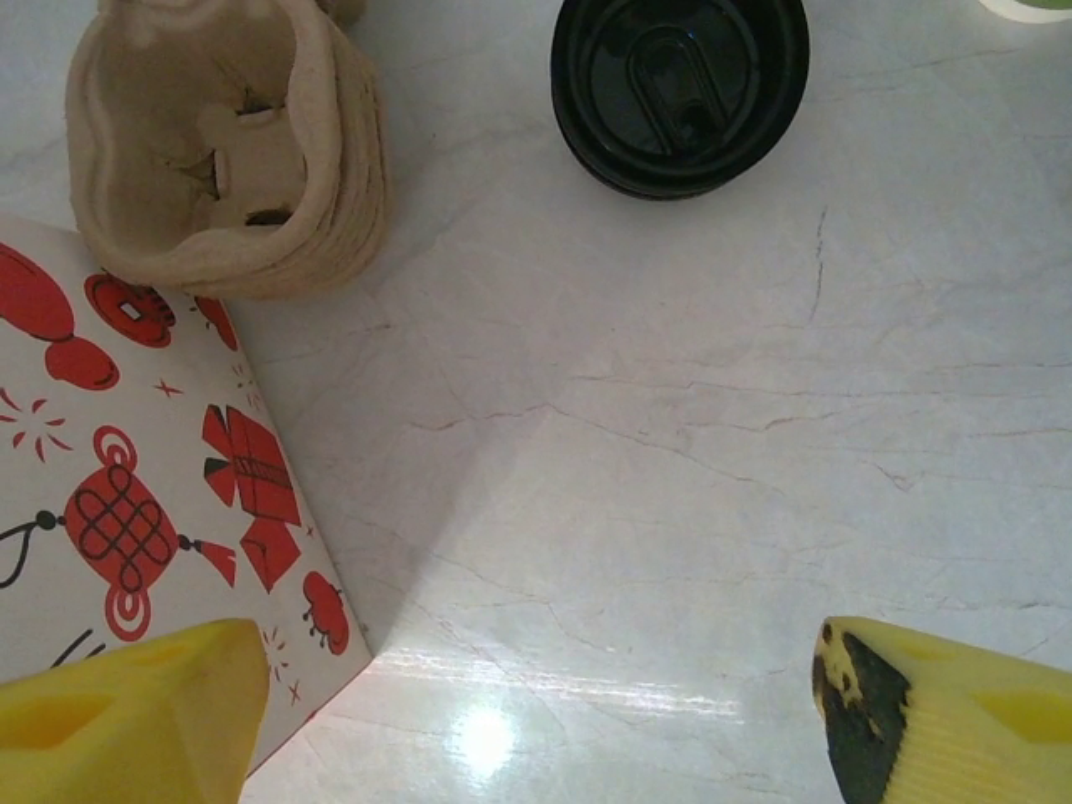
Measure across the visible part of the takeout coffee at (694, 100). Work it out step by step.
Physical size ≈ 8.7 cm
Endpoints: (553, 100), (799, 100)
Apparent size = 799 − 553 = 246 px
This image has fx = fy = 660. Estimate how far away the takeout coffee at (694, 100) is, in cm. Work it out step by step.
Distance = focal length × physical size / apparent size = 660 × 8.7 / 246 = 23.3 cm
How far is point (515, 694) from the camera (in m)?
0.293
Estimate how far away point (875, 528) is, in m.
0.259
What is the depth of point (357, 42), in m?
0.304
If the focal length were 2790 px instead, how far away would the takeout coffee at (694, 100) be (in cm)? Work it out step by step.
Distance = focal length × physical size / apparent size = 2790 × 8.7 / 246 = 98.7 cm
